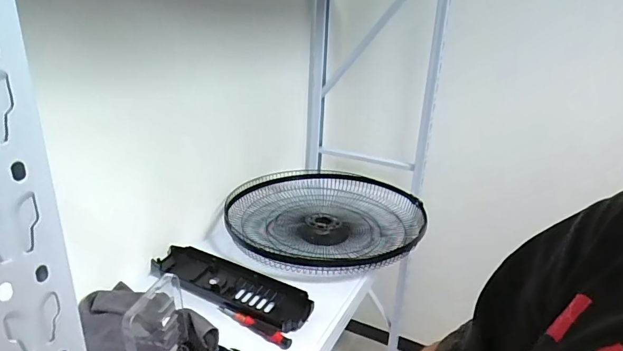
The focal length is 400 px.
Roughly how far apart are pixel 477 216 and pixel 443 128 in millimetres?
343

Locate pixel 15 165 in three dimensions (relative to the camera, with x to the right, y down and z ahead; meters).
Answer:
(-0.147, -0.005, 0.198)

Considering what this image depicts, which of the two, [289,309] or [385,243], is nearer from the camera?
[289,309]

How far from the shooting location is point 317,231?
0.980 m

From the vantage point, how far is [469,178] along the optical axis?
1.321 meters

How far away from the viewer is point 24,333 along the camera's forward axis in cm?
22.0

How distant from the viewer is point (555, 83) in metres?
1.345

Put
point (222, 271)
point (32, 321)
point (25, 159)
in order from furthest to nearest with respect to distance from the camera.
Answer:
point (222, 271)
point (32, 321)
point (25, 159)

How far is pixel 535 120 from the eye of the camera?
1.353 metres

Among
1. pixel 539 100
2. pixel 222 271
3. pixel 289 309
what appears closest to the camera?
pixel 289 309

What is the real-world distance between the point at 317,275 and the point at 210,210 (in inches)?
36.75

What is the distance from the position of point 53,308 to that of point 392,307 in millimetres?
1320

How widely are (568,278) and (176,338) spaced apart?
1.840 feet

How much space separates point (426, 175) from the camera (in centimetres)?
124.2

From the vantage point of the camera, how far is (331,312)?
83.7 cm

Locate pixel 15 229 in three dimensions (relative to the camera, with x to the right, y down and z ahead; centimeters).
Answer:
(-15.3, 2.8, 20.5)

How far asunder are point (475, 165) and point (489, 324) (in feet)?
3.662

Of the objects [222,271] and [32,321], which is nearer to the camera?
[32,321]

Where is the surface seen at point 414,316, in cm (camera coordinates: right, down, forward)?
(35.5, 48.6, 137.2)

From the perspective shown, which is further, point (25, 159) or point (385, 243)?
point (385, 243)

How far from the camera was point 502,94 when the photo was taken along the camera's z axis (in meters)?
1.298

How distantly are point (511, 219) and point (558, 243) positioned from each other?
49.44 inches

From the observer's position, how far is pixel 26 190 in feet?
0.675
